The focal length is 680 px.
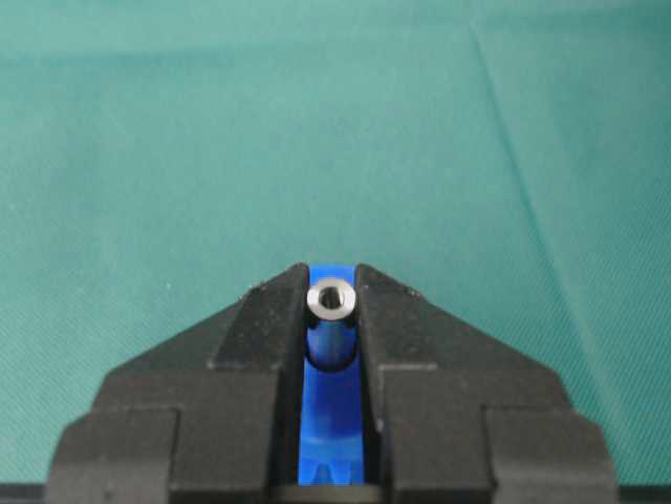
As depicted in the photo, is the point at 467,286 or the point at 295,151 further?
the point at 295,151

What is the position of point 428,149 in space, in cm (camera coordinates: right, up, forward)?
(3.7, 4.3, 26.2)

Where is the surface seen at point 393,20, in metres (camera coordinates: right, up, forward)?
(0.027, 0.106, 0.299)

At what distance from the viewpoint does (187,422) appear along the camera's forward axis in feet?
0.269

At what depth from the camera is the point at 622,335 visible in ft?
0.732

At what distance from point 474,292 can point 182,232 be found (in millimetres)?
104

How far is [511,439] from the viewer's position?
0.081 metres

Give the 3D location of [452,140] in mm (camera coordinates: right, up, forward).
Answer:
(47, 47, 265)

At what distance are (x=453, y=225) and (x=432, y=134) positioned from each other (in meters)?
0.042

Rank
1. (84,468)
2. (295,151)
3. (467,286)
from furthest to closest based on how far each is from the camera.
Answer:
1. (295,151)
2. (467,286)
3. (84,468)

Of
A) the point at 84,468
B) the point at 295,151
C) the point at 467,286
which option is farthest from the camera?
the point at 295,151

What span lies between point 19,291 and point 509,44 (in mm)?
217

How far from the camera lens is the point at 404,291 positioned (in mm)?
131

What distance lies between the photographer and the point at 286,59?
0.938ft

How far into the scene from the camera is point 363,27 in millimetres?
296

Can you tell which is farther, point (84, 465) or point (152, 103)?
point (152, 103)

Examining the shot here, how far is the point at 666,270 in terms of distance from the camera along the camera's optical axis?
23.6 centimetres

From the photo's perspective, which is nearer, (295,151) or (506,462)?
(506,462)

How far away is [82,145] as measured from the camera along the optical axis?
0.262m

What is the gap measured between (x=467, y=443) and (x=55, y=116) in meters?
0.240

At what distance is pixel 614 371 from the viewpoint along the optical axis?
21.7 centimetres

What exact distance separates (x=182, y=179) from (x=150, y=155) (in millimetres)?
17

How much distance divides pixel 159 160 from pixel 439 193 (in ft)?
0.348
